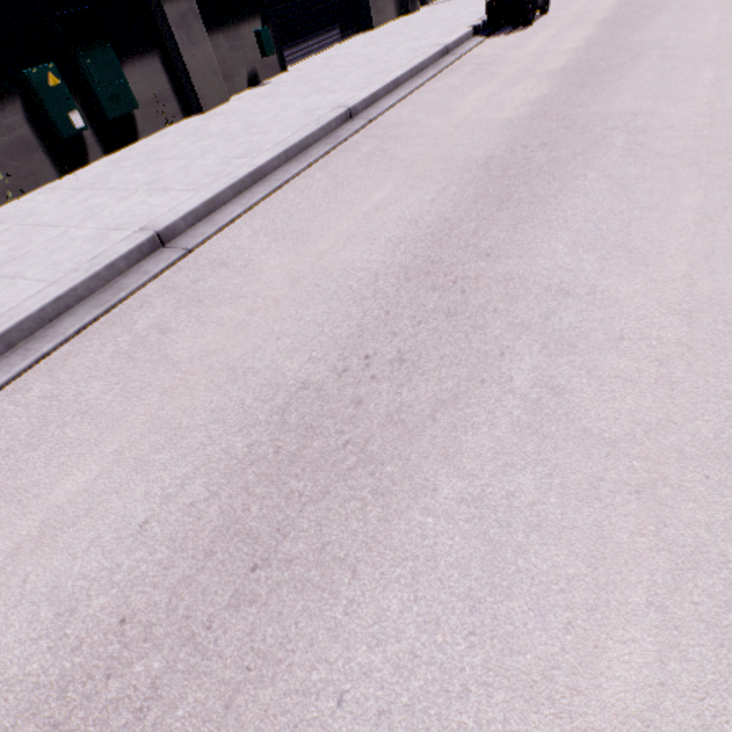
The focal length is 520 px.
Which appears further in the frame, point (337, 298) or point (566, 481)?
point (337, 298)

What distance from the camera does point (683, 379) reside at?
3393mm

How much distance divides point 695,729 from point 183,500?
3.10m

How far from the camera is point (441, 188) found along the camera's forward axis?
22.8ft

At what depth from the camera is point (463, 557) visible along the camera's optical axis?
2753 millimetres

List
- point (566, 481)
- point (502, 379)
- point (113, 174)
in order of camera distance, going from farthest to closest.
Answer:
point (113, 174), point (502, 379), point (566, 481)

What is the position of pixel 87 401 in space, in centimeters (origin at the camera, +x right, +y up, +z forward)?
(-236, -33, 477)

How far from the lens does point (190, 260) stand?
672 centimetres

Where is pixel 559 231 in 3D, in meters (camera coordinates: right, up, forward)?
(2.05, 1.40, 5.40)

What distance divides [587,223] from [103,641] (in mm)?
5426

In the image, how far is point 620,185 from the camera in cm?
596

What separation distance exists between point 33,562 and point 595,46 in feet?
44.8

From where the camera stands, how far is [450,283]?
5.04 m

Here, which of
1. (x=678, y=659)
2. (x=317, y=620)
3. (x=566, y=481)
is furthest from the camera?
(x=566, y=481)

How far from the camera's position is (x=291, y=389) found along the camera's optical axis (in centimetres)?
427

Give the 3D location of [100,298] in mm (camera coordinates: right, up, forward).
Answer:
(-2882, 713, 6205)

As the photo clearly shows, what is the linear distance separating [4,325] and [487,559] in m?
5.27

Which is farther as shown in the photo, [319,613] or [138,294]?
[138,294]

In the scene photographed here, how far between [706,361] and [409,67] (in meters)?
10.7

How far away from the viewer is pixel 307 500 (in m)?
3.33

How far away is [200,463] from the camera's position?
3.84 meters

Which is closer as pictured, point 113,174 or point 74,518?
point 74,518

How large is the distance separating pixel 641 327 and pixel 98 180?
887cm
